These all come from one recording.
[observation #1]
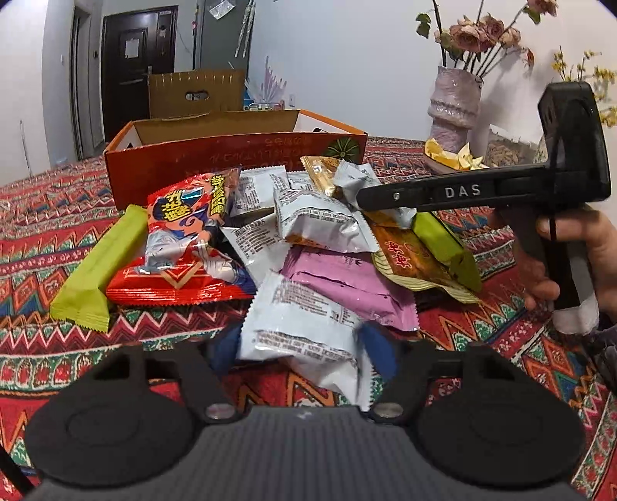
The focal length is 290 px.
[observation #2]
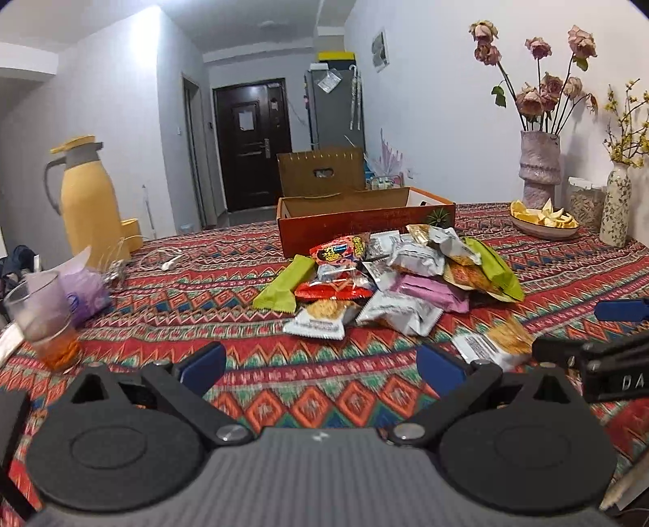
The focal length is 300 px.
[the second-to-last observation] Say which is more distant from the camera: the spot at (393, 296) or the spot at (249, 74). the spot at (249, 74)
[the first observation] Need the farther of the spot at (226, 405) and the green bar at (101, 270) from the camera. the green bar at (101, 270)
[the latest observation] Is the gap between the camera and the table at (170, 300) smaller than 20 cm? no
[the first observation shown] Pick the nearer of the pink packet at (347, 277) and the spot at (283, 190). the pink packet at (347, 277)
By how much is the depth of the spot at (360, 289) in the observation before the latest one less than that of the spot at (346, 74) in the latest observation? 254.6 cm
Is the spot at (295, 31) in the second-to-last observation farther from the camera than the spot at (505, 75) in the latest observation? yes
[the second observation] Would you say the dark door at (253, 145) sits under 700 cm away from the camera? yes
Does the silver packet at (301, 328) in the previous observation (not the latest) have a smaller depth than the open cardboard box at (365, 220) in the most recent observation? yes
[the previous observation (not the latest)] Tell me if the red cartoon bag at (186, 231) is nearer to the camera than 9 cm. no
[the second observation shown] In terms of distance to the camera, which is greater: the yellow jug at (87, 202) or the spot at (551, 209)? the spot at (551, 209)
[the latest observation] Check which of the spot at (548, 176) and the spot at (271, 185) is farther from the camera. the spot at (271, 185)
